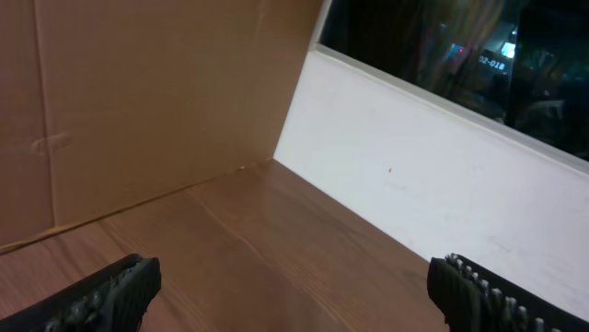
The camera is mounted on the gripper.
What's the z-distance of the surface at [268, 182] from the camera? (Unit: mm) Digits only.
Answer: 860
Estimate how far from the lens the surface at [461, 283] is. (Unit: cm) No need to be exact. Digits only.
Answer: 8
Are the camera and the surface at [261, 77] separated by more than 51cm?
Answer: yes
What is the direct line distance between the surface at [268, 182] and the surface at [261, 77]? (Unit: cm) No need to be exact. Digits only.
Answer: 29
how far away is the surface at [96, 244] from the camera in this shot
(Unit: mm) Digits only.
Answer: 517
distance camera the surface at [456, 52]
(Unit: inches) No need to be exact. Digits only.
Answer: 26
